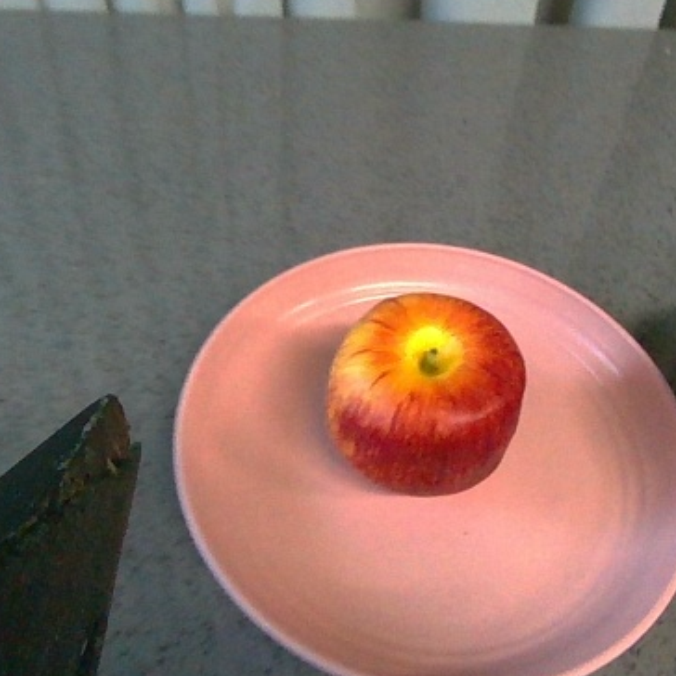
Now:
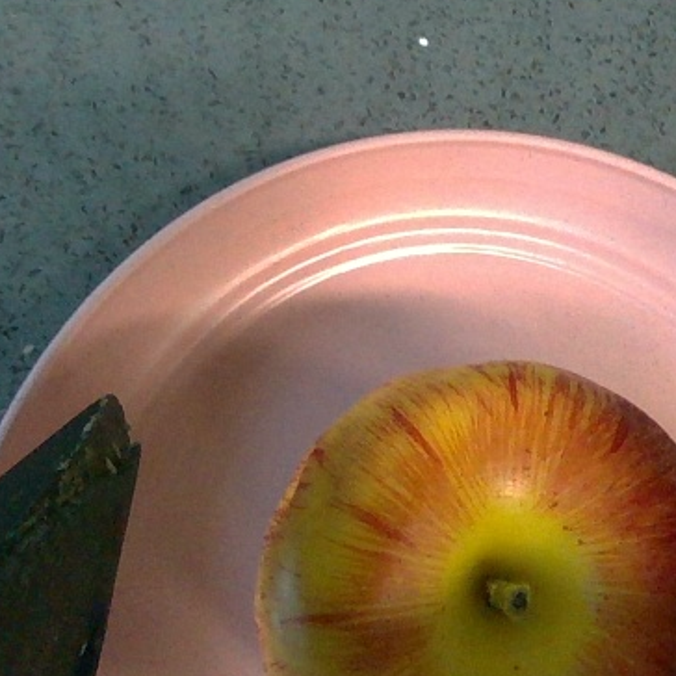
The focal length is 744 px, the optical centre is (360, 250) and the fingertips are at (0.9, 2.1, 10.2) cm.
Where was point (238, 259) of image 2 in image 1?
[309, 296]
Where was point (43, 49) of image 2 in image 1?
[203, 214]
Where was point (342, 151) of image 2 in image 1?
[361, 249]
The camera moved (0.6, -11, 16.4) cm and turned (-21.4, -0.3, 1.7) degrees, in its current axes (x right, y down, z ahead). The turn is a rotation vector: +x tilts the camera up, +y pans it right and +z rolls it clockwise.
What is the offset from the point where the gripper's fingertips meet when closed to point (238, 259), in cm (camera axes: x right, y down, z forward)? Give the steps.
In image 1: (309, 296)
Lens distortion: small
Corrected for the turn = (309, 296) rotated by (21.4, 0.3, -1.7) degrees = (308, 12)
Shift in y = 12 − 259 = -247 px
Pixels from centre = 12 − 250 = -238 px
Depth = (focal length × move down − pixels from centre × move ahead) / shift = (744 × (-11) − (-238) × 16.4) / (-247) = (-8184 − (-3903.2)) / (-247) = -4280.8 / (-247) = 17.3 cm
Right of the camera = (x − centre x) × depth / focal length = (238 − 360) × 17.3 / 744 = -2.8 cm
Down from the camera = (y − centre y) × depth / focal length = (259 − 250) × 17.3 / 744 = 0.2 cm
Offset = (right, down, depth) − fingertips = (-2.8, 0.2, 17.3) − (0.9, 2.1, 10.2) = (-3.7, -1.9, 7.1) cm
Would closing now pinch that exact spot? no
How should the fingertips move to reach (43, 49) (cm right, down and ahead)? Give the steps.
In image 1: (203, 214)
Lens distortion: small
Corrected for the turn = (203, 214) rotated by (21.4, 0.3, -1.7) degrees = (187, -78)
Shift in x = 187 − 43 = 144 px
Pixels from centre = 187 − 360 = -173 px
Depth = (focal length × move right − pixels from centre × move ahead) / shift = (744 × 0.6 − (-173) × 16.4) / 144 = (446.4 − (-2837.2)) / 144 = 3283.6 / 144 = 22.8 cm
Right of the camera = (x − centre x) × depth / focal length = (43 − 360) × 22.8 / 744 = -9.7 cm
Down from the camera = (y − centre y) × depth / focal length = (49 − 250) × 22.8 / 744 = -6.2 cm
Offset = (right, down, depth) − fingertips = (-9.7, -6.2, 22.8) − (0.9, 2.1, 10.2) = (-10.6, -8.3, 12.6) cm
Would closing now pinch that exact spot? no
